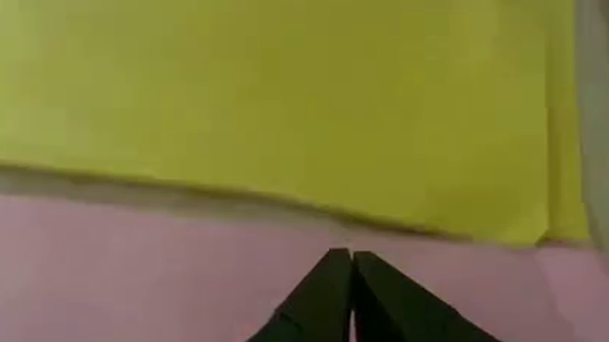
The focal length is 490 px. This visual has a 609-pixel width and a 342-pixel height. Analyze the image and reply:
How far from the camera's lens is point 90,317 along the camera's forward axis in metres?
0.117

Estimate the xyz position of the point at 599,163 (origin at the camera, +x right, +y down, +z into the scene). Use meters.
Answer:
(0.084, -0.002, 0.136)

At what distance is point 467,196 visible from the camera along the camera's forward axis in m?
0.131

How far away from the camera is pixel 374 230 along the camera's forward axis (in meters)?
0.128

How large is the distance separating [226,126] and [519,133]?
0.084m

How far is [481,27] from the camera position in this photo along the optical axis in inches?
6.09

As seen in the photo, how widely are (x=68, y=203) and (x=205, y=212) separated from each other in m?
0.037

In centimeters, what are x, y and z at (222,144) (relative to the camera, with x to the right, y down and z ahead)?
(-2.3, -0.7, 13.6)

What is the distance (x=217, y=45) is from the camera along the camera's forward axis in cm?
15.1

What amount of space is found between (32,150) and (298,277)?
8.2cm

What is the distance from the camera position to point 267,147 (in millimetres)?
136

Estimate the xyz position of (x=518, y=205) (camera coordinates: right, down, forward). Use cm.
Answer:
(5.8, 0.9, 13.0)

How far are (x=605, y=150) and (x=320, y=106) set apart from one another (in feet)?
0.271

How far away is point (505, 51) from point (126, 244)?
12.5 cm

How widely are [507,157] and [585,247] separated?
31 mm

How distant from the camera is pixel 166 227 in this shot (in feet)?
0.417

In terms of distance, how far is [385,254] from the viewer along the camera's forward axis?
125 mm

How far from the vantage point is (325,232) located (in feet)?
0.416
